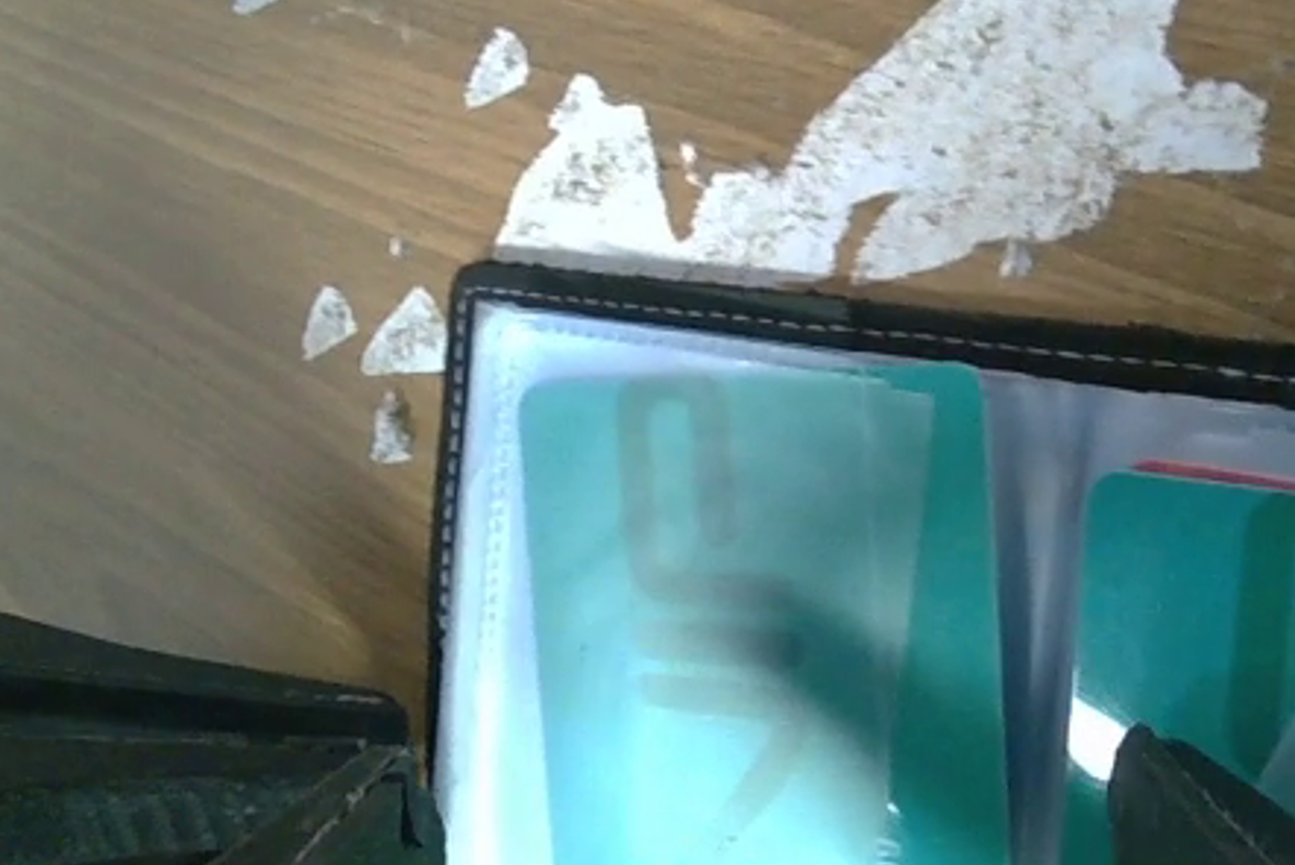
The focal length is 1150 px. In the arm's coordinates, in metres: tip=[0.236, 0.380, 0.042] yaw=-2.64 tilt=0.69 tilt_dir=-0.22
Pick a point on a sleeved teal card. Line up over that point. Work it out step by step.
Sleeved teal card: pixel (769, 678)
Spot straight below the gripper: (881, 749)
Error right in the image: about -0.012 m
Error up in the image: about 0.005 m
Image right, in the arm's axes = (cos(yaw), sin(yaw)) = (cos(-2.64), sin(-2.64)) = (-0.877, -0.481)
Image up, in the arm's axes = (-sin(yaw), cos(yaw)) = (0.481, -0.877)
Move = error right * image right + error up * image up = -0.012 * (-0.877, -0.481) + 0.005 * (0.481, -0.877) = (0.013, 0.001) m
Target = tip + move = (0.236, 0.380) + (0.013, 0.001) = (0.249, 0.381) m
Distance to move = sqrt(0.013^2 + 0.001^2) = 0.013 m
Already lined up (within 0.02 m)? 0.013 < 0.02, so yes
